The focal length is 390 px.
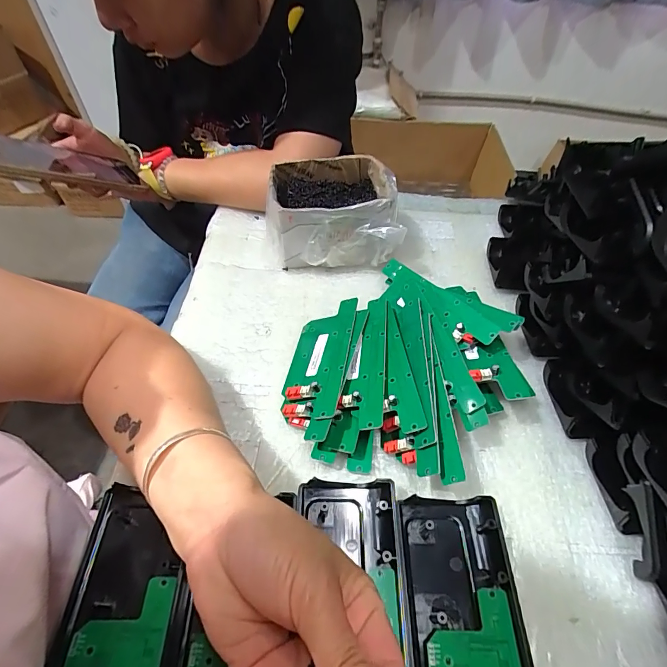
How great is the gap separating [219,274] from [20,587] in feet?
1.009

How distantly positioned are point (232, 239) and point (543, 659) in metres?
0.452

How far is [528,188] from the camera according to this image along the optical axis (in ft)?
1.574

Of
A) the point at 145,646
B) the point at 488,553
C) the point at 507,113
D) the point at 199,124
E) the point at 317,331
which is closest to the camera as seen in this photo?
the point at 145,646

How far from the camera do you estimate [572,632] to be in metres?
0.246

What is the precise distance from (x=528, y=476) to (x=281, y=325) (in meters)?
0.251

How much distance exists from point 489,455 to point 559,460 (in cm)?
5.6

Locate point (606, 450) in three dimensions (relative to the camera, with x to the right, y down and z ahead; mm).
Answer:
(208, 89, 297)

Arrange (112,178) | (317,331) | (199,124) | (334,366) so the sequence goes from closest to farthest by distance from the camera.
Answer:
(334,366)
(317,331)
(112,178)
(199,124)

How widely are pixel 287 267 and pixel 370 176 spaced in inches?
5.50

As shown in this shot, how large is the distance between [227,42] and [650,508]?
0.622 m

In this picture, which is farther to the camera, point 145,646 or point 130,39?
point 130,39

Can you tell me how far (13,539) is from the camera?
0.180 meters

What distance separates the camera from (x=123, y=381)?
0.874ft

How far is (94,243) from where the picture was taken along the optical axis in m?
1.691

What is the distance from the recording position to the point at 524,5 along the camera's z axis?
51.76 inches

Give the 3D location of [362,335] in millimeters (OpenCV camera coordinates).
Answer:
(26, 2, 350)

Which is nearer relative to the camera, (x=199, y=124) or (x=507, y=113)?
(x=199, y=124)

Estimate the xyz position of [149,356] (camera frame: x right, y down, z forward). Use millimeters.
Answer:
(-134, 17, 284)

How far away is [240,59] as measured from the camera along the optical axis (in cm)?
50.0

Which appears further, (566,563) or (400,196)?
(400,196)

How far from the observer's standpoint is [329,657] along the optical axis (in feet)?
0.479

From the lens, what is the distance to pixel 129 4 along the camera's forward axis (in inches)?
14.56
